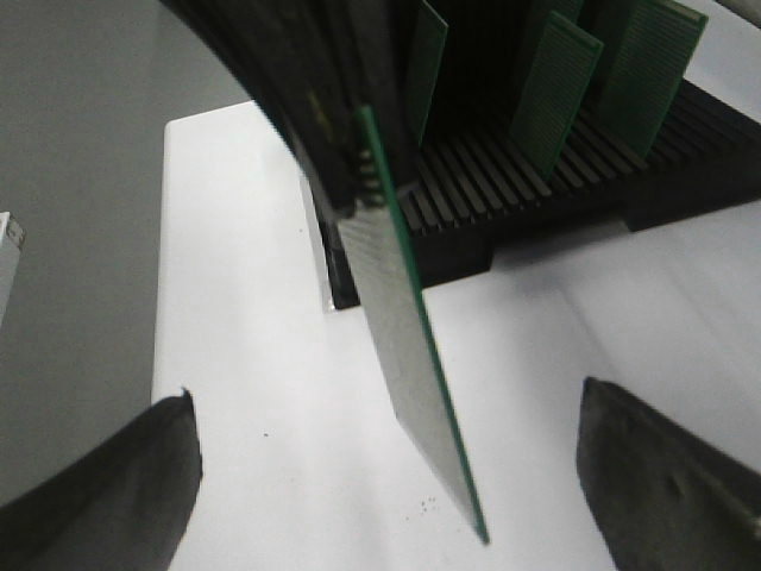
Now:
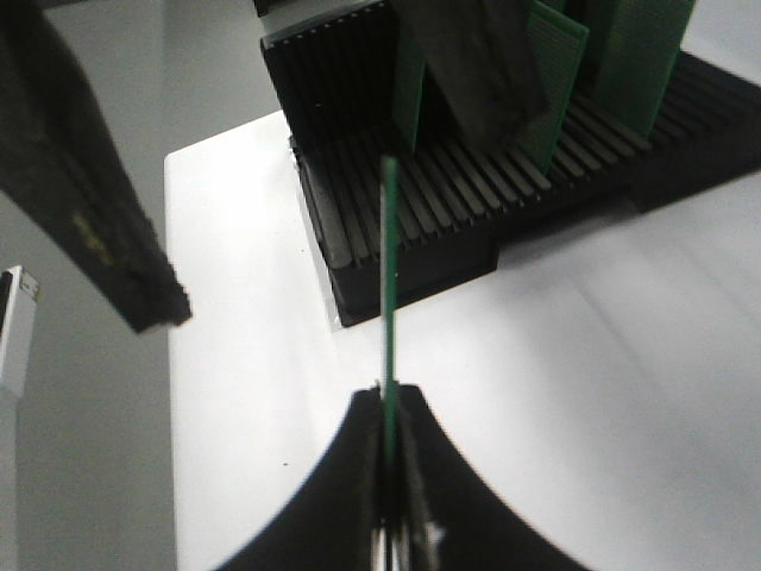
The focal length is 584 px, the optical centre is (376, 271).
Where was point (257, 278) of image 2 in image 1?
[252, 254]
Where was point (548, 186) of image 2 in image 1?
[549, 193]
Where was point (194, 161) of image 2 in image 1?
[195, 130]
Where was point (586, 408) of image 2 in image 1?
[564, 409]
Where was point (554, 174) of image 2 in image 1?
[555, 182]
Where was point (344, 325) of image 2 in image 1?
[336, 307]
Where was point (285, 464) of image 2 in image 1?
[266, 434]
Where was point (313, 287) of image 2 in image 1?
[308, 267]
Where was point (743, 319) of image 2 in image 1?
[718, 339]
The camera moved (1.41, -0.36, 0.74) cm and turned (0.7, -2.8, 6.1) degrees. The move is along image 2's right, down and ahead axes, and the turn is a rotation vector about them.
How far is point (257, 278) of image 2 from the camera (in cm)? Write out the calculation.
Match in image 1: (252, 254)
Lens distortion: small
With the camera's turn undone = (252, 254) rotated by (-0.7, 2.8, -6.1) degrees = (281, 273)
Disparity in x = 281 - 257 = 24 px
Pixels from centre = 281 - 376 = -95 px
Depth = (focal length × move right - pixels from centre × move ahead) / disparity = (584 × 1.41 - (-95) × 0.74) / 24 = (823.44 - (-70.3)) / 24 = 893.74 / 24 = 37.2 cm
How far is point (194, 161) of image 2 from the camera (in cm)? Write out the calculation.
Match in image 1: (195, 130)
Lens distortion: small
With the camera's turn undone = (195, 130) rotated by (-0.7, 2.8, -6.1) degrees = (213, 158)
Disparity in x = 213 - 194 = 19 px
Pixels from centre = 213 - 376 = -163 px
Depth = (focal length × move right - pixels from centre × move ahead) / disparity = (584 × 1.41 - (-163) × 0.74) / 19 = (823.44 - (-120.62)) / 19 = 944.06 / 19 = 49.7 cm
